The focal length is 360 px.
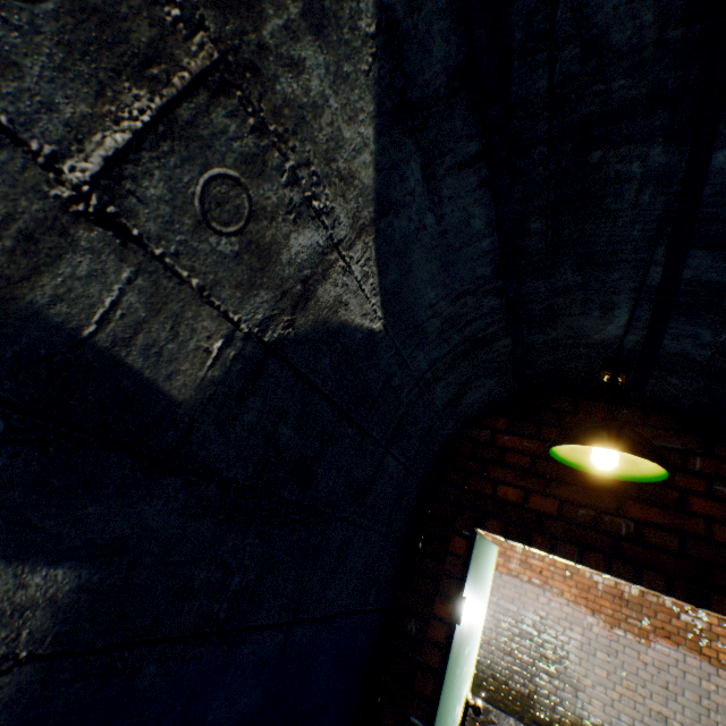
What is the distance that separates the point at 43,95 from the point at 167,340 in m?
0.39

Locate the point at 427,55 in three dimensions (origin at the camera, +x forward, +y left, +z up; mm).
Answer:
(777, -137, 660)

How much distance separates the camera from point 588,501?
1849 mm

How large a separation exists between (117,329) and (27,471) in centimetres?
25

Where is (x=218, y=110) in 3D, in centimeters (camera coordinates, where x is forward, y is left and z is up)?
(65, 26, 45)

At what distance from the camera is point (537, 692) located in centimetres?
504

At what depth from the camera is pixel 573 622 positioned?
5.22 m

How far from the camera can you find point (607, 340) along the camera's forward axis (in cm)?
170

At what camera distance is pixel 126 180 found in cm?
59

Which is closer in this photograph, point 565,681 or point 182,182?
point 182,182

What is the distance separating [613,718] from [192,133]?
7.28 meters

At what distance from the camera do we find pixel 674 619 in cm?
482

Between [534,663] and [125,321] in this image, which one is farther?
[534,663]

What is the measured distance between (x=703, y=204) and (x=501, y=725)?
6720mm

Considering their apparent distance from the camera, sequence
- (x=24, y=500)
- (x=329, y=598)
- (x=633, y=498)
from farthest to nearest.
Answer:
(x=633, y=498)
(x=329, y=598)
(x=24, y=500)

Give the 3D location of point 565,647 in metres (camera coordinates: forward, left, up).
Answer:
(5.13, -2.86, -4.02)

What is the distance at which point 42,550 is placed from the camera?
1.90ft

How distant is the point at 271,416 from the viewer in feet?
3.21

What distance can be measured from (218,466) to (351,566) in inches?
36.7

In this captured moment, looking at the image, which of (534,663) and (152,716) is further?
(534,663)

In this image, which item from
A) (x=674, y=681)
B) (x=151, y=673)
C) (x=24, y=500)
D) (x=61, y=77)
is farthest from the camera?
(x=674, y=681)

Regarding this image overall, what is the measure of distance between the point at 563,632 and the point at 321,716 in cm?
541

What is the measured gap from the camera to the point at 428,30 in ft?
2.44
